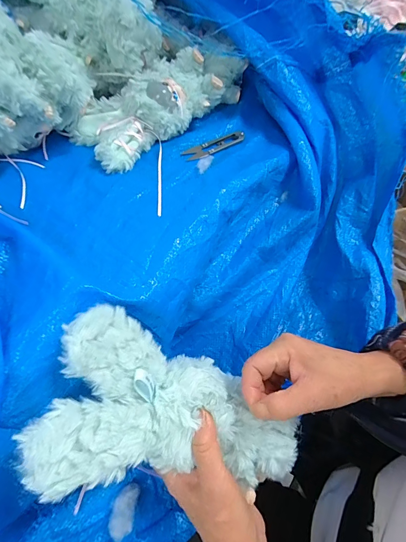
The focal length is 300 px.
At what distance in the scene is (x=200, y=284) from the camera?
0.41 metres

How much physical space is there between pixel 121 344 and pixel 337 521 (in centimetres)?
27.1

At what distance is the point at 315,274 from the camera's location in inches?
20.43

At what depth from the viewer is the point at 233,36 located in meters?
0.43

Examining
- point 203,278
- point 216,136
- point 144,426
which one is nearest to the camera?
point 144,426

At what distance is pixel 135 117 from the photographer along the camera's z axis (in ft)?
1.34

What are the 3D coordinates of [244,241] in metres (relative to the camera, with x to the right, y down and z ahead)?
(0.059, -0.041, 0.427)

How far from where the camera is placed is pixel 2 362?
238 millimetres

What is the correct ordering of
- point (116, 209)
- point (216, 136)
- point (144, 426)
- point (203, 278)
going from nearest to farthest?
point (144, 426) → point (116, 209) → point (203, 278) → point (216, 136)

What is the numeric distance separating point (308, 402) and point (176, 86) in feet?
1.37

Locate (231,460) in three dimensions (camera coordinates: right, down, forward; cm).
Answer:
(2.5, 16.6, 26.7)

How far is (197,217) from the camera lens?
0.35m

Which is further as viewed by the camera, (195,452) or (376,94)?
(376,94)

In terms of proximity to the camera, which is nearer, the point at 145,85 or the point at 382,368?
the point at 382,368

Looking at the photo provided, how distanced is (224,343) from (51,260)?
261 mm

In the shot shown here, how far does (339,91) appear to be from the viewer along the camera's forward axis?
46.6 cm

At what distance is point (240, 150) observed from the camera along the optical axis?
0.44 m

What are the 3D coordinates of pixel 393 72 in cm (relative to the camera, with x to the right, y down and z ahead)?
(25.0, -26.1, 39.9)

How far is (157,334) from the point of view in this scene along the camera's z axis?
0.32 meters

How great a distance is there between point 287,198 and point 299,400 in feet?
0.97

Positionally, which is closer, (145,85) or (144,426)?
(144,426)

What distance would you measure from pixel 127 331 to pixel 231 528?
165mm

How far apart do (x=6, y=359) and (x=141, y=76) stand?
1.285 feet
